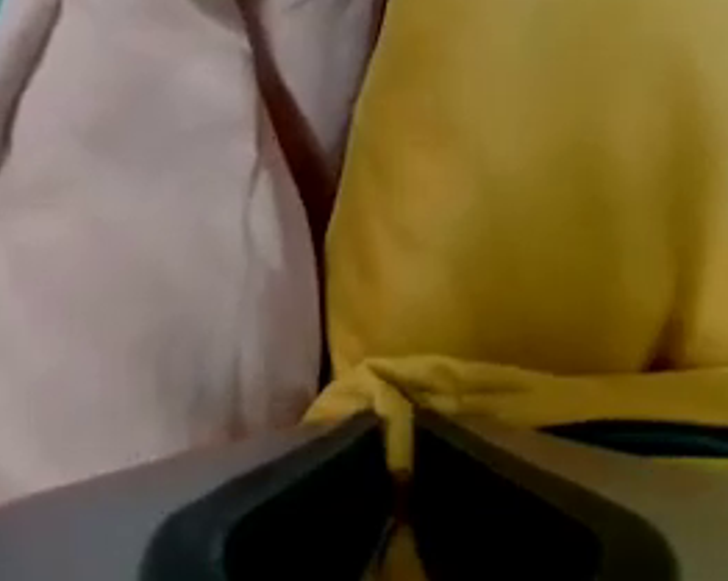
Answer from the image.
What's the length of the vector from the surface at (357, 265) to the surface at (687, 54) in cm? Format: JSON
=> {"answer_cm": 16.1}
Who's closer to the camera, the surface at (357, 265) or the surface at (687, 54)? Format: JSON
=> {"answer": "surface at (687, 54)"}
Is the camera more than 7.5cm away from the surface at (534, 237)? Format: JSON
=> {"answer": true}
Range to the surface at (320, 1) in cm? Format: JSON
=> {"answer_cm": 17.6}
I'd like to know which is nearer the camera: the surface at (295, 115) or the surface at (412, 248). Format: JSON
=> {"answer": "surface at (412, 248)"}
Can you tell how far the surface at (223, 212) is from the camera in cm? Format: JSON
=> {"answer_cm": 13.7}
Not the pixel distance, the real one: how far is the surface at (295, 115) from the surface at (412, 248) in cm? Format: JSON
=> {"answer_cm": 9.4}
